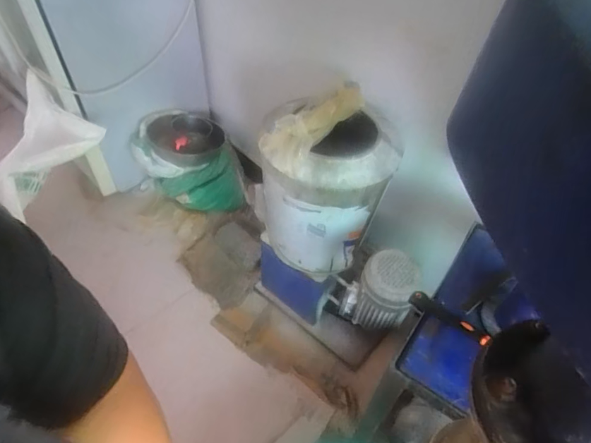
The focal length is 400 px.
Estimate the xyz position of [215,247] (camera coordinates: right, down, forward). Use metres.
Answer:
(-0.360, 0.116, 1.825)

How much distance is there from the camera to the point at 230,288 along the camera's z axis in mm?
1668

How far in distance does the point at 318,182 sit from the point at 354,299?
0.525m

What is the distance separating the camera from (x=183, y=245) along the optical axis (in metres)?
1.811

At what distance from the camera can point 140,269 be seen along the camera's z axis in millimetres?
1630

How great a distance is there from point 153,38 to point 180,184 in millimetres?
577

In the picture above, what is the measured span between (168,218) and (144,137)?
15.40 inches

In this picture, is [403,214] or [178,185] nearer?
[403,214]

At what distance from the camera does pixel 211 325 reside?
1508mm

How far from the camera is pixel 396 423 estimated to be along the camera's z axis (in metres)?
1.068

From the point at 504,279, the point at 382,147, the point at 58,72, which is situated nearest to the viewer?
the point at 504,279

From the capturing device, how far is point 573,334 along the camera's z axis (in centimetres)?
26.5

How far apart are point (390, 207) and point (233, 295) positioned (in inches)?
28.52

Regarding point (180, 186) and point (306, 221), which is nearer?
point (306, 221)

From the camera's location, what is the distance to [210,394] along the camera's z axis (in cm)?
137.2

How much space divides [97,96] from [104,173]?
339mm

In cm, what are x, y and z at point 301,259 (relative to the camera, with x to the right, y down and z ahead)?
(2.0, 11.9, 124.7)

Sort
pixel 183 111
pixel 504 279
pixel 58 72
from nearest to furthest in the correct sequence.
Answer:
pixel 504 279 → pixel 58 72 → pixel 183 111

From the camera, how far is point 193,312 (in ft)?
5.042

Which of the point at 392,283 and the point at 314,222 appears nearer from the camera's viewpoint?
the point at 314,222

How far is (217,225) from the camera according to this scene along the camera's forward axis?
1880 millimetres

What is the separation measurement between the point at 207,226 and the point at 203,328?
1.790 ft

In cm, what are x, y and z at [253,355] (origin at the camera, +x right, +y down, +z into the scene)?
(-15.0, 47.9, 144.2)
